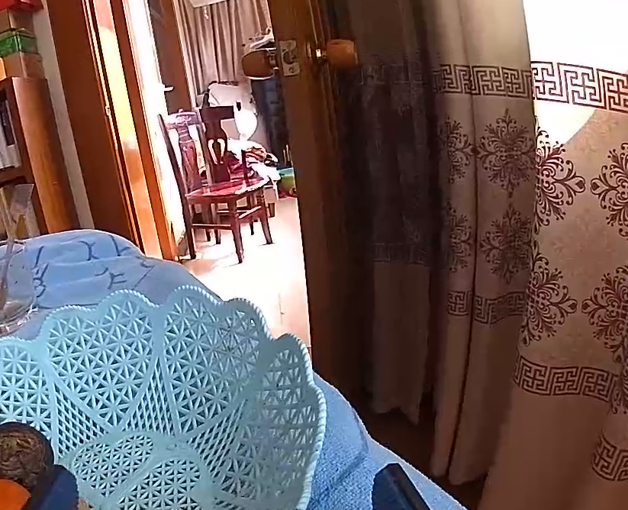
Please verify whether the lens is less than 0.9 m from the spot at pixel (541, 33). yes
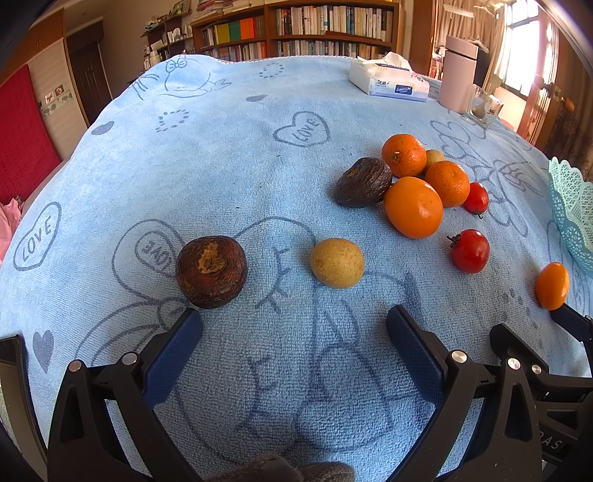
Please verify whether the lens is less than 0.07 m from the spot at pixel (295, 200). no
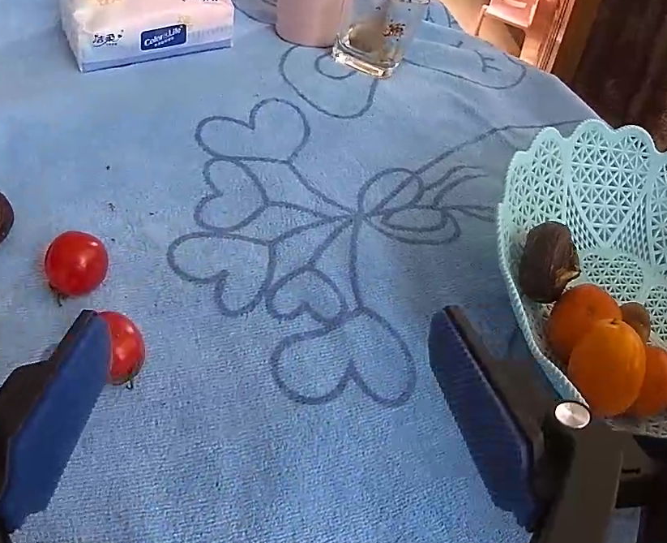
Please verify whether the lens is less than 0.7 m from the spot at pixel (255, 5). yes
